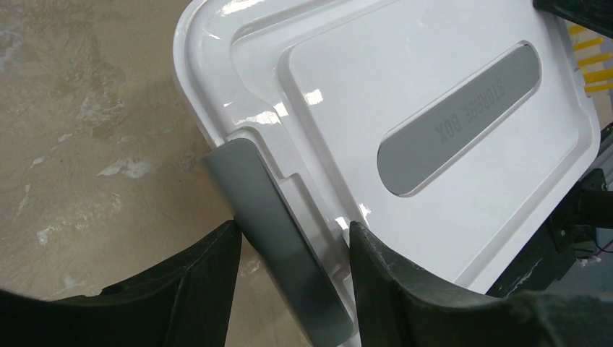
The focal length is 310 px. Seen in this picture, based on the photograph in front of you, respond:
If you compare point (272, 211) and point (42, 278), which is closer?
point (272, 211)

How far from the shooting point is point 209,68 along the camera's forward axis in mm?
117

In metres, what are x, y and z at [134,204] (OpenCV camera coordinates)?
(-0.136, 0.023, 0.240)

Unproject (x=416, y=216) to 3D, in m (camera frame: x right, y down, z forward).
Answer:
(0.056, 0.022, 0.165)

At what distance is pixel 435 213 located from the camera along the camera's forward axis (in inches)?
6.72

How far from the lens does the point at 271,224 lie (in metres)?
0.126

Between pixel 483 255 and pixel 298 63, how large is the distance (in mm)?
154

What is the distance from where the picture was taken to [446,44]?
0.180m

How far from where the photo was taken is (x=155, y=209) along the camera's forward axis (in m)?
0.246

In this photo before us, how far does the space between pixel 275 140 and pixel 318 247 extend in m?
0.050

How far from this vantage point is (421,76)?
170 mm

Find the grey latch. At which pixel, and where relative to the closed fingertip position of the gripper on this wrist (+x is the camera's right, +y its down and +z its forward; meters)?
(278,238), offset (-0.006, 0.002, -0.020)

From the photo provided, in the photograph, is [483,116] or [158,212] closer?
[483,116]

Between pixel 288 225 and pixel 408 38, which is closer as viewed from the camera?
pixel 288 225

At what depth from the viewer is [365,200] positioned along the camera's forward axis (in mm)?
151

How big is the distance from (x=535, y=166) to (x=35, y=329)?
0.262m

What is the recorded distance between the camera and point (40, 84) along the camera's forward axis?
21.4 cm

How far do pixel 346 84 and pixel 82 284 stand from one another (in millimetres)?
233
